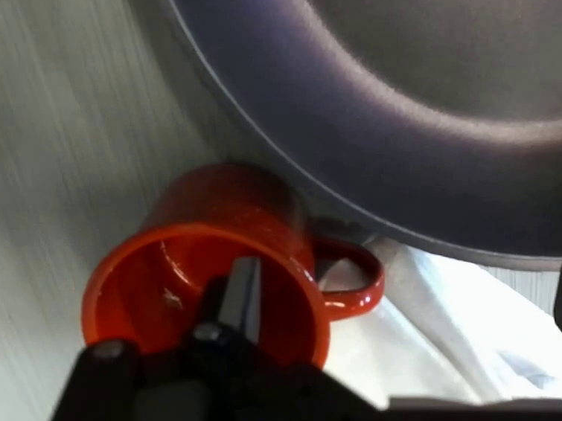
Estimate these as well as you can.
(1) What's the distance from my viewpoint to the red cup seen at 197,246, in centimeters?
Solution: 27.5 centimeters or so.
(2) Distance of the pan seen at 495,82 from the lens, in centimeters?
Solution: 23.0 centimeters.
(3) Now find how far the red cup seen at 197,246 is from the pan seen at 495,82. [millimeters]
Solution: approx 158 millimeters
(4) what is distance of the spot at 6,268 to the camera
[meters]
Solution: It's roughly 0.293 meters from the lens.
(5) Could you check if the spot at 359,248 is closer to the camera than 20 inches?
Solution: yes
